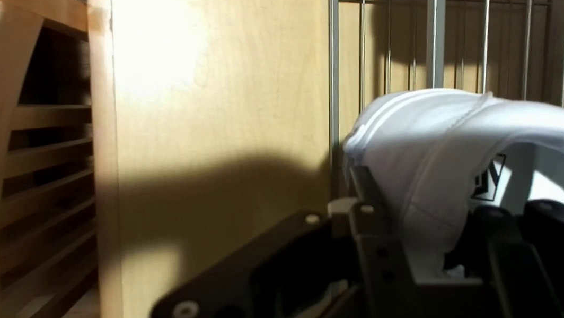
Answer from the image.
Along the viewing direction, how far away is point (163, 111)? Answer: roughly 16.5 in
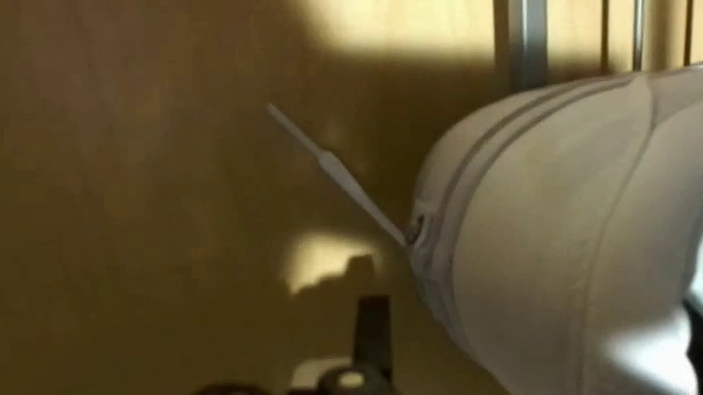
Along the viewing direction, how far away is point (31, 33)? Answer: roughly 7.3 in
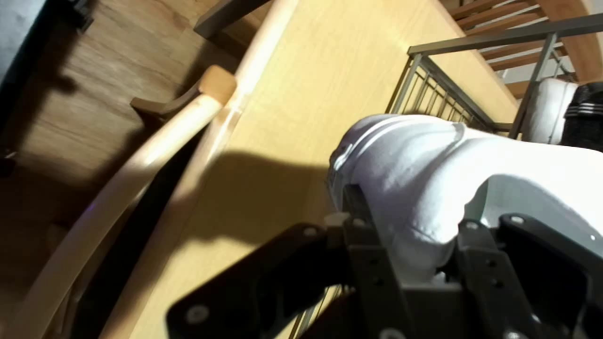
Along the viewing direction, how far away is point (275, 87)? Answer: roughly 18.9 in
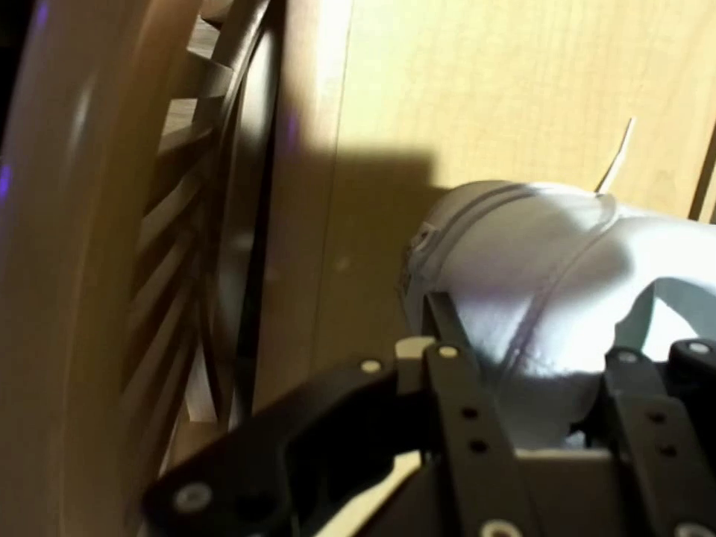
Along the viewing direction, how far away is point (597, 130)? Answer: roughly 12.1 in
